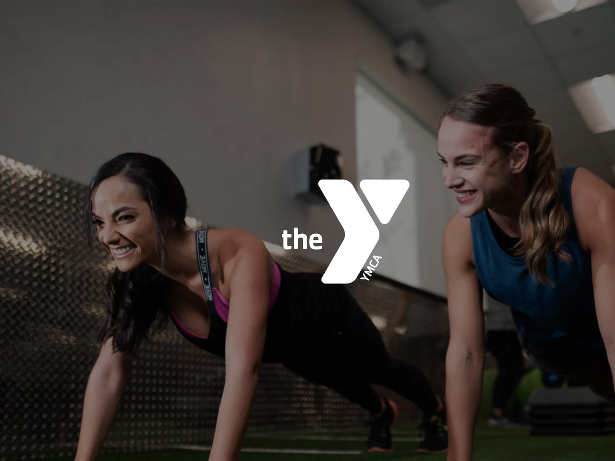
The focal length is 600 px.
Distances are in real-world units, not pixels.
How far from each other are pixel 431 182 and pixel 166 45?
1.20 m

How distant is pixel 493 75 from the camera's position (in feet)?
12.4

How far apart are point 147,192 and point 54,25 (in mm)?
1236

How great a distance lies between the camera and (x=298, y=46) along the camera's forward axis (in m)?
2.98

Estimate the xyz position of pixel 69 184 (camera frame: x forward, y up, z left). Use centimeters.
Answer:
(166, 12, 63)

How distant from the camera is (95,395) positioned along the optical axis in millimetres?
1083

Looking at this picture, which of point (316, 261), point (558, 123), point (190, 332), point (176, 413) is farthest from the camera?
point (558, 123)

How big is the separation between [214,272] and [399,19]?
8.96 feet

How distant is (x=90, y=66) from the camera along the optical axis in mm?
2062

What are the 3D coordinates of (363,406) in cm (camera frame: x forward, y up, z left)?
(169, -49, -16)

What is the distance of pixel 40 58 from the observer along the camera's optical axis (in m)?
1.91

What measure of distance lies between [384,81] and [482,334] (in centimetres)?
259

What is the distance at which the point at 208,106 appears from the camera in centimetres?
249

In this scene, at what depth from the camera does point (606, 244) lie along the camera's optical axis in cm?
85

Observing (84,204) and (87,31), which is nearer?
(84,204)

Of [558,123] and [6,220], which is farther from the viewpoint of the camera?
[558,123]

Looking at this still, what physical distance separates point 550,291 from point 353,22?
253 cm

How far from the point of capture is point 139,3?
90.3 inches

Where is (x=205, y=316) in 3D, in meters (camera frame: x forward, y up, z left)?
(1.26, -0.18, 0.21)

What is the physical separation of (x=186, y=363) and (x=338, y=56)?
1.88m

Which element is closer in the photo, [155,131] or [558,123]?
[155,131]

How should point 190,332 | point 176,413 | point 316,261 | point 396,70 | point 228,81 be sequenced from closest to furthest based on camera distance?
point 190,332 → point 176,413 → point 316,261 → point 228,81 → point 396,70

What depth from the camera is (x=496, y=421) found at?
10.2 feet
